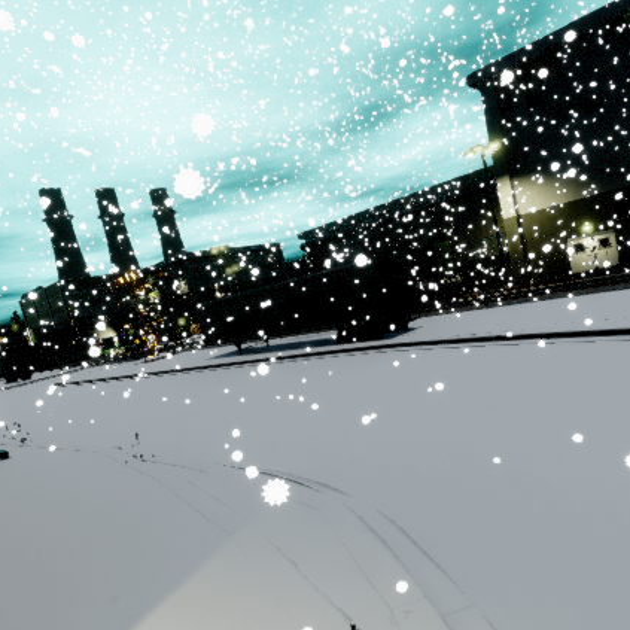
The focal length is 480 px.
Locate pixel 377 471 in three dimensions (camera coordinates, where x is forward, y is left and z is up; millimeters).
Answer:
(7508, -1017, -2541)

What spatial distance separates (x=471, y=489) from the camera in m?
6.17

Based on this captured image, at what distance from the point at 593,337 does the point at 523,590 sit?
1095cm

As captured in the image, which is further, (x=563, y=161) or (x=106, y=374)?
(x=106, y=374)

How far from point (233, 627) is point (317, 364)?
1641cm

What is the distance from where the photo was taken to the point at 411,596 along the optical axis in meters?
3.94

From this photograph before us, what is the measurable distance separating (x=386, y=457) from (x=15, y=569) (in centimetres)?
563

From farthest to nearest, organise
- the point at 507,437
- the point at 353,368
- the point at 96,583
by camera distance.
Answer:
the point at 353,368, the point at 507,437, the point at 96,583

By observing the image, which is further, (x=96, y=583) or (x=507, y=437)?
(x=507, y=437)

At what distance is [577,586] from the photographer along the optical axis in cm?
398

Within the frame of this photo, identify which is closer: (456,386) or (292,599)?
(292,599)

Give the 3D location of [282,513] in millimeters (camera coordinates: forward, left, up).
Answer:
(6206, 430, -2654)

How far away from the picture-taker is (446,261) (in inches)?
1320

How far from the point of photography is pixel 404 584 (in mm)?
3090

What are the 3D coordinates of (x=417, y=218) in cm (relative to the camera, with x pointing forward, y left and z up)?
(5246, -1129, 1039)

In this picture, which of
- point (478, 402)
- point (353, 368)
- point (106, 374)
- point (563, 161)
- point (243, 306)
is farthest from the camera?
point (106, 374)

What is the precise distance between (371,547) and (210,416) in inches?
427

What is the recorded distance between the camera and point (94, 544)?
6653 mm

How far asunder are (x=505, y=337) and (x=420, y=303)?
21.0 metres

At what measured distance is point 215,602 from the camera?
459 cm

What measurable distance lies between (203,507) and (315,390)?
323 inches

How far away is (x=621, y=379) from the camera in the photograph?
9.19 metres

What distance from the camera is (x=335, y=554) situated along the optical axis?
4.90 m
